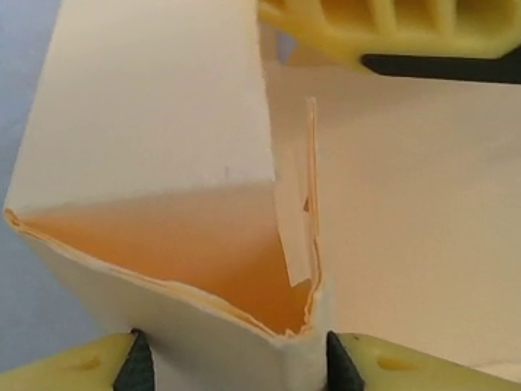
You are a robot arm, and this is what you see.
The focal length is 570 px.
Operator: Looking at this photo, what's the depth of the paper box at (172, 87)? Roughly is fine. Tell me briefly.
Robot: Depth: 9 cm.
Operator: What left-right and up-down translation of the end effector aligns it with the paper box at (172, 87), leaving depth alone? Roughly is fine. Tell me briefly.
Robot: That's 1 cm left and 4 cm up.
